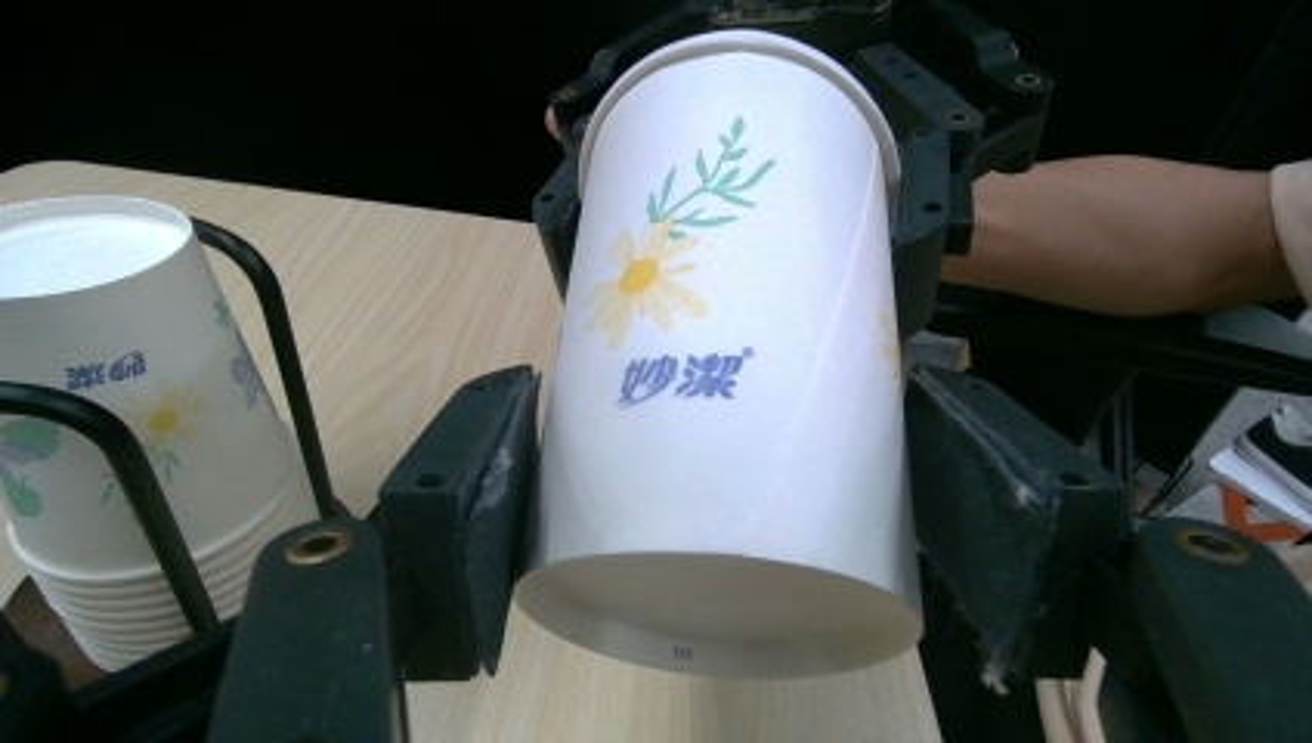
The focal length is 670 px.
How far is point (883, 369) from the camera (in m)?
0.079
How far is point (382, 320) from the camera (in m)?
0.389
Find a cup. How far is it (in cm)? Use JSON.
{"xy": [728, 338], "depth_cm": 7.2}
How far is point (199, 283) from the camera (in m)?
0.166
